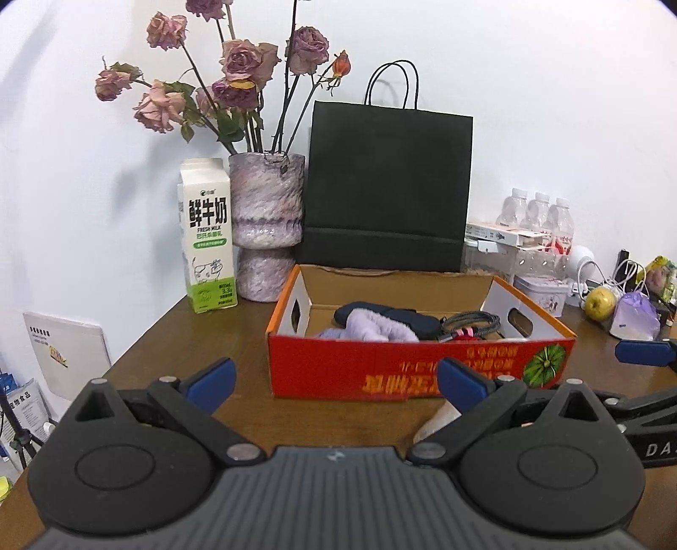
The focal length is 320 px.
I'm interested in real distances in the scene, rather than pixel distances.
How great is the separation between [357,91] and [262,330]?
1.479ft

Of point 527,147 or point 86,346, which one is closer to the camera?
point 527,147

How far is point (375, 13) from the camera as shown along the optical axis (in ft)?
1.477

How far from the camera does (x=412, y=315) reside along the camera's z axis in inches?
16.19

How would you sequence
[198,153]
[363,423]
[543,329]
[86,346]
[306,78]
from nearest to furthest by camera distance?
1. [363,423]
2. [543,329]
3. [306,78]
4. [198,153]
5. [86,346]

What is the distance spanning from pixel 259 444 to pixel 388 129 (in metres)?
0.440

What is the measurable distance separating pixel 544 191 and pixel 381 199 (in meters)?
0.401

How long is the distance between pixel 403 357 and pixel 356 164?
30.4 centimetres

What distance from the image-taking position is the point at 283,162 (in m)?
0.441

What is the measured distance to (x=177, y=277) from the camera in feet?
2.035

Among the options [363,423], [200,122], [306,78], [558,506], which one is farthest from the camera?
[306,78]

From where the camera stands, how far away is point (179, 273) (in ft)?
2.027

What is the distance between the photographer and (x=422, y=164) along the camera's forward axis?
0.444 meters

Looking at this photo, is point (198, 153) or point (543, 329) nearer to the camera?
point (543, 329)

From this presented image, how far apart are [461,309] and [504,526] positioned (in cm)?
49.8

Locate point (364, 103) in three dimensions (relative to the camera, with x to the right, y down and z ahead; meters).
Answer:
(0.049, -0.315, 0.491)

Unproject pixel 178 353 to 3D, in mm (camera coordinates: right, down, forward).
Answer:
(-194, 88, 347)

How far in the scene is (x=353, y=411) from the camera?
276 millimetres

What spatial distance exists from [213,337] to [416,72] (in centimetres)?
56.0

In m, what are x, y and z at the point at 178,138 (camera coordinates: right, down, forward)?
(-0.318, -0.290, 0.531)

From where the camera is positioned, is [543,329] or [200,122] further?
[200,122]

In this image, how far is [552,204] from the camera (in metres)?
0.563

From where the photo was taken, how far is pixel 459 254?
0.482 metres
